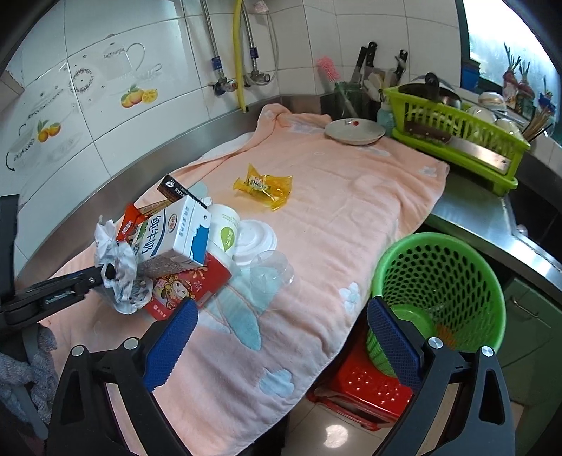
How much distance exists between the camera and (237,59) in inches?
18.42

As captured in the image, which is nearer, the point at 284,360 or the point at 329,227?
the point at 284,360

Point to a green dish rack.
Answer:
(457,137)

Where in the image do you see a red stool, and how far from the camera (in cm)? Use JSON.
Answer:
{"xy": [365, 389], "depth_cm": 37.5}

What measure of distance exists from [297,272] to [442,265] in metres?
0.322

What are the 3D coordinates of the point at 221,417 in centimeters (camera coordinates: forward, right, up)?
(16.3, -6.1, -18.8)

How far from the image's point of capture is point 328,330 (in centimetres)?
22.8

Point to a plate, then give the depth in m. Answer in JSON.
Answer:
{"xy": [355, 130], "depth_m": 0.581}

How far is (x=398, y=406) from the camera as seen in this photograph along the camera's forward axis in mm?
323

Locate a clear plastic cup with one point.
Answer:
[270,274]

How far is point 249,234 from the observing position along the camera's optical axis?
0.323 meters

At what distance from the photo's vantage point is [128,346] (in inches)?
2.39

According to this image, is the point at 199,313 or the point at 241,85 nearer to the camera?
the point at 199,313

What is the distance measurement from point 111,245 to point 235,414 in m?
0.225

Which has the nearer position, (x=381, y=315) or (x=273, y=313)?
(x=381, y=315)

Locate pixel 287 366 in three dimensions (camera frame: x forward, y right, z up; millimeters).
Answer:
(203, 8, -136)

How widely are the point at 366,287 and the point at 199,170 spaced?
1.549ft

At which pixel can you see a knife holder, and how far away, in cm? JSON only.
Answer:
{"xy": [355, 102], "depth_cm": 60.4}

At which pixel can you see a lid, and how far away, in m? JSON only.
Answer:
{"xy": [255, 242], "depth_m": 0.311}

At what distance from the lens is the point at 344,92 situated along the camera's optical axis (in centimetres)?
58.3

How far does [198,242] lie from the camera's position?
0.205m

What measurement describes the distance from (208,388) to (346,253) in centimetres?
24.9

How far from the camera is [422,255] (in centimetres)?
35.9
